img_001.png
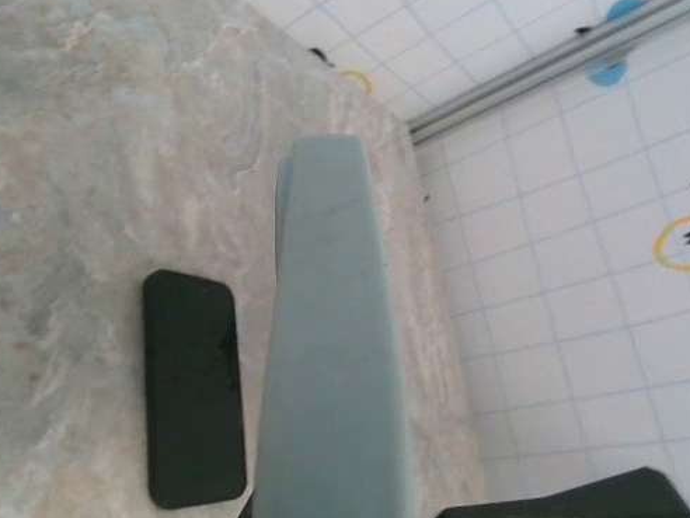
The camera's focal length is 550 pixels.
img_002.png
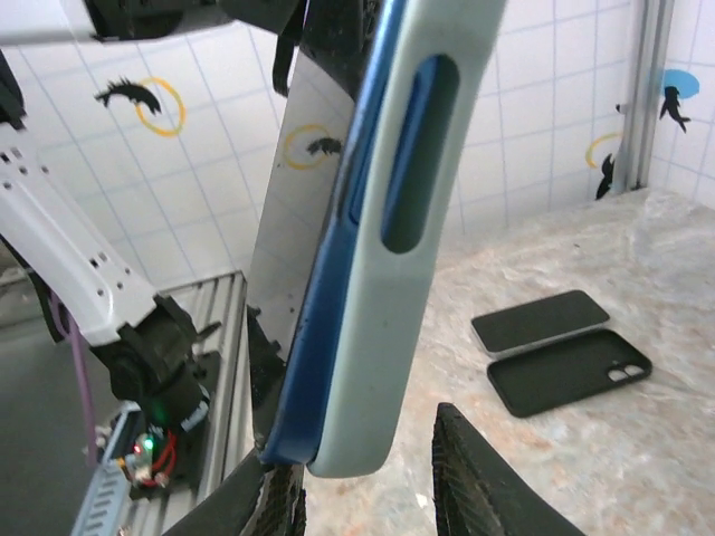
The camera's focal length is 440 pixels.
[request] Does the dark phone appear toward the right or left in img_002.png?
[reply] right
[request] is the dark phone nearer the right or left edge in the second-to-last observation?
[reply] left
